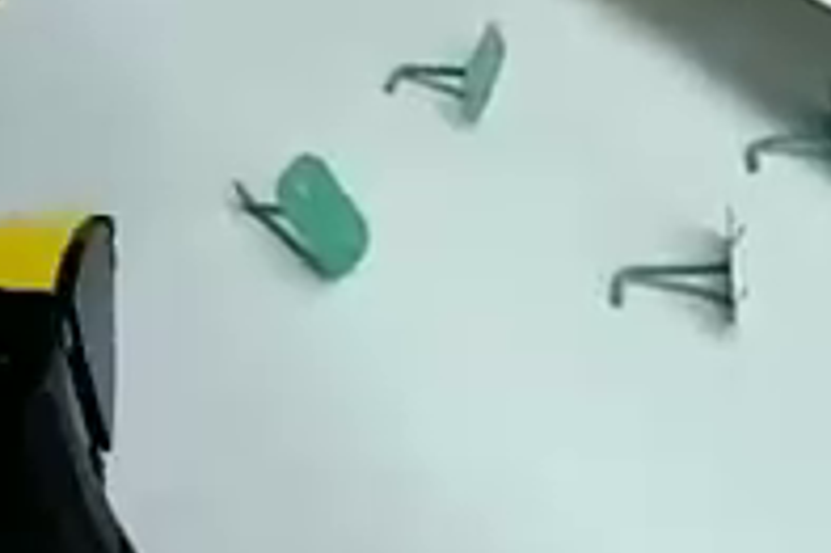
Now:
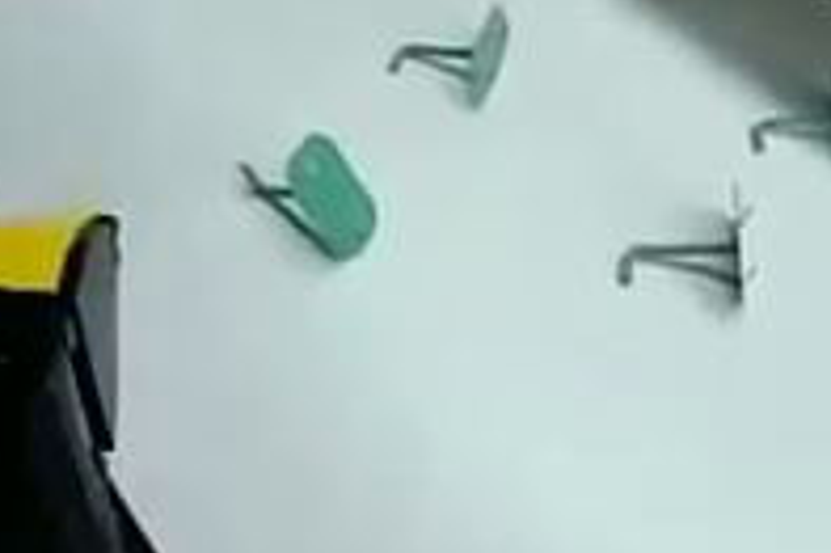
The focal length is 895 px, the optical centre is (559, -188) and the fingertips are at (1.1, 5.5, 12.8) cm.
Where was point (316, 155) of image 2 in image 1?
[307, 175]
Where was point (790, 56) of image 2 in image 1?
[787, 74]
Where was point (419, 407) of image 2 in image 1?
[407, 425]
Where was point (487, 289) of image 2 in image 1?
[477, 308]
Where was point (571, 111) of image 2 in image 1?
[566, 131]
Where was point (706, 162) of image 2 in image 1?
[701, 182]
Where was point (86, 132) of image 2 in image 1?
[85, 152]
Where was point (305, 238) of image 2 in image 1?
[297, 256]
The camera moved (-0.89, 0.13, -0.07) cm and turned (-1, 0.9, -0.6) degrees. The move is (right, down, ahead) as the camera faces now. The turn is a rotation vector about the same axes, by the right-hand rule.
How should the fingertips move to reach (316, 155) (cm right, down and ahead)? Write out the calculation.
Same point in image 1: (307, 175)
Lens distortion: too large to triangulate
Depth ≈ 26.7 cm
Right of the camera ≈ -7.9 cm
Down from the camera ≈ 11.1 cm
From the fingertips = (right, down, depth) - fingertips = (-7.9, 11.1, 26.7) - (1.1, 5.5, 12.8) = (-9.0, 5.6, 13.9) cm
Between the fingers? no
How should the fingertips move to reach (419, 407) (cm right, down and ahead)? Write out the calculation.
Same point in image 1: (407, 425)
Lens distortion: too large to triangulate
Depth ≈ 22.1 cm
Right of the camera ≈ -4.2 cm
Down from the camera ≈ 17.7 cm
From the fingertips = (right, down, depth) - fingertips = (-4.2, 17.7, 22.1) - (1.1, 5.5, 12.8) = (-5.3, 12.2, 9.3) cm
Between the fingers? no
